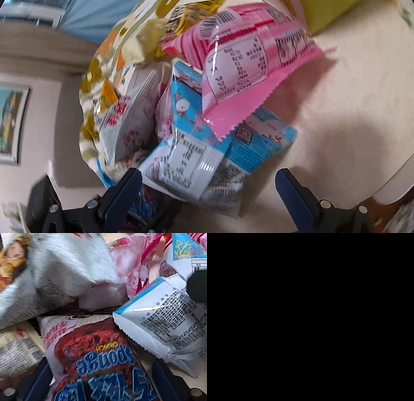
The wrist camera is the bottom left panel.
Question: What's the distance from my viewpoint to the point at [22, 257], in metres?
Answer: roughly 0.095 metres

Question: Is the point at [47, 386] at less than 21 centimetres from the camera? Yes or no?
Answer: yes

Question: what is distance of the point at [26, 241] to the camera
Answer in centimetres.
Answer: roughly 9.2 centimetres

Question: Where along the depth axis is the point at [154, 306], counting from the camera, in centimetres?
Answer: roughly 10.3 centimetres

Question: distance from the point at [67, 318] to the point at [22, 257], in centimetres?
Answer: roughly 6.1 centimetres

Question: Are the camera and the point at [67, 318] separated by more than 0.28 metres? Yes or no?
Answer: no

